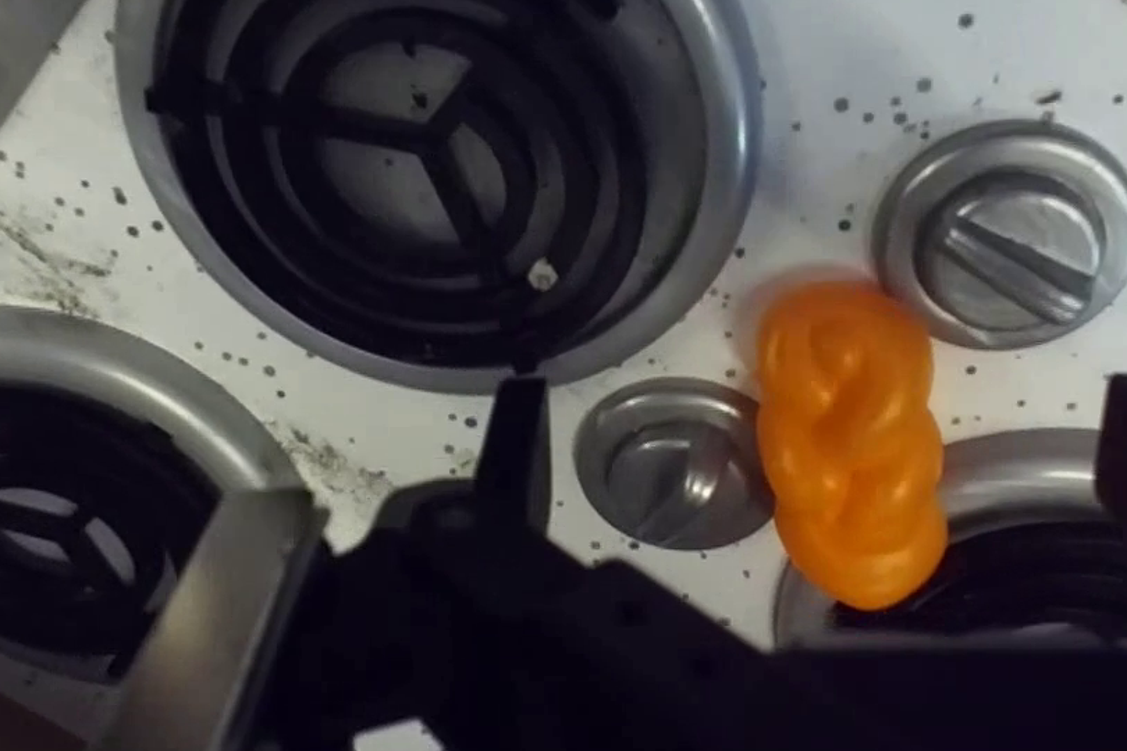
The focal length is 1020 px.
- Find the distance between the orange braided plastic bread and the camera.
- 21.4 centimetres.
- Give me the width of the orange braided plastic bread, please.
- 4.0 centimetres.
- Longest visible extent of the orange braided plastic bread?
- 7.5 centimetres.
